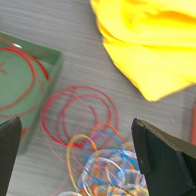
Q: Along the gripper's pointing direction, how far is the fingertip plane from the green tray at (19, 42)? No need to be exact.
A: roughly 23cm
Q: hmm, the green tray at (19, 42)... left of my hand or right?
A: left
